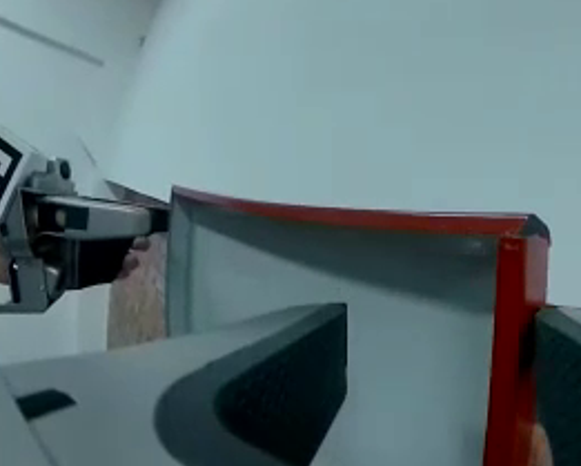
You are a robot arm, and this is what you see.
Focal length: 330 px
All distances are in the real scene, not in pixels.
the spot at (223, 114) to the spot at (136, 70) straight line ... 191.6 cm
the spot at (319, 128) camera depth ... 31.5 cm
the spot at (562, 43) to the spot at (183, 139) straight line ... 69.1 cm
line length the spot at (290, 30) to the spot at (415, 123) ... 28.0 cm
the spot at (415, 123) range from camera ... 21.9 cm
measured depth of the spot at (562, 43) ... 12.6 cm
